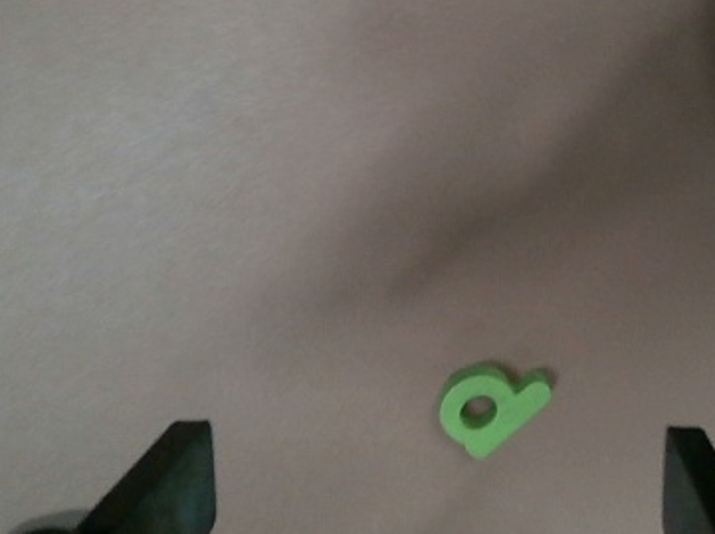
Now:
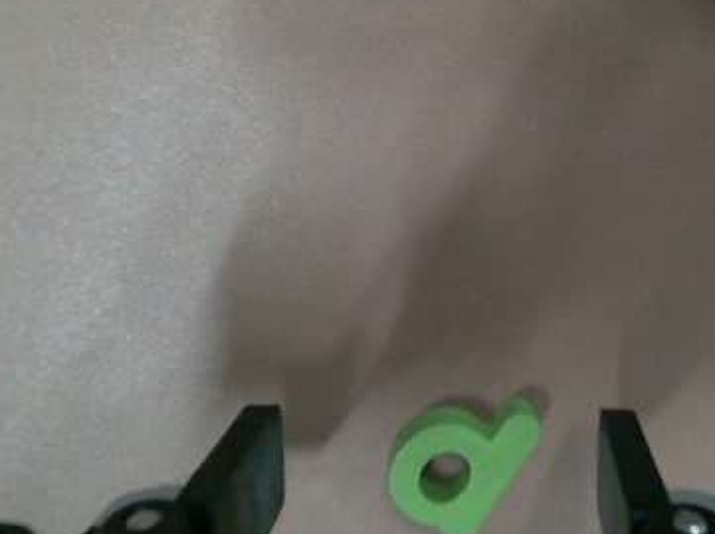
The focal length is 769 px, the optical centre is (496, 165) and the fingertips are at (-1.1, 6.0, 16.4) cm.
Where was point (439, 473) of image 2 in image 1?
[472, 409]
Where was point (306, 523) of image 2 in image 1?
[370, 421]
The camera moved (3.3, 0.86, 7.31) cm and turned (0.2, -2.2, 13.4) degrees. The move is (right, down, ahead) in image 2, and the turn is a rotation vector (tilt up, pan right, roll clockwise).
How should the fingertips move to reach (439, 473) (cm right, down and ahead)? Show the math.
Match in image 1: (472, 409)
Lens distortion: small
Without the rotation = (472, 409) rotated by (-0.2, 2.2, -13.4) degrees = (559, 408)
Parallax in x = 559 − 439 = 120 px
Pixels from centre = 559 − 496 = 63 px
Depth = (focal length × move right − pixels from centre × move ahead) ÷ parallax = (769 × 3.3 − 63 × 7.31) ÷ 120 = (2537.7 − 460.53) ÷ 120 = 2077.17 ÷ 120 = 17.3 cm
Right of the camera = (x − centre x) × depth ÷ focal length = (439 − 496) × 17.3 ÷ 769 = -1.3 cm
Down from the camera = (y − centre y) × depth ÷ focal length = (473 − 165) × 17.3 ÷ 769 = 6.9 cm
From the fingertips = (right, down, depth) − fingertips = (-1.3, 6.9, 17.3) − (-1.1, 6.0, 16.4) = (-0.2, 0.9, 0.9) cm
Between the fingers? maybe
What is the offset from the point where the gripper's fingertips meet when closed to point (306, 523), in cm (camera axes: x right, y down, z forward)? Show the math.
Match in image 1: (370, 421)
Lens distortion: small
Without the rotation = (370, 421) rotated by (-0.2, 2.2, -13.4) degrees = (462, 442)
Parallax in x = 462 − 306 = 156 px
Pixels from centre = 462 − 496 = -34 px
Depth = (focal length × move right − pixels from centre × move ahead) ÷ parallax = (769 × 3.3 − (-34) × 7.31) ÷ 156 = (2537.7 − (-248.54)) ÷ 156 = 2786.24 ÷ 156 = 17.9 cm
Right of the camera = (x − centre x) × depth ÷ focal length = (306 − 496) × 17.9 ÷ 769 = -4.4 cm
Down from the camera = (y − centre y) × depth ÷ focal length = (523 − 165) × 17.9 ÷ 769 = 8.3 cm
From the fingertips = (right, down, depth) − fingertips = (-4.4, 8.3, 17.9) − (-1.1, 6.0, 16.4) = (-3.3, 2.3, 1.5) cm
Between the fingers? no
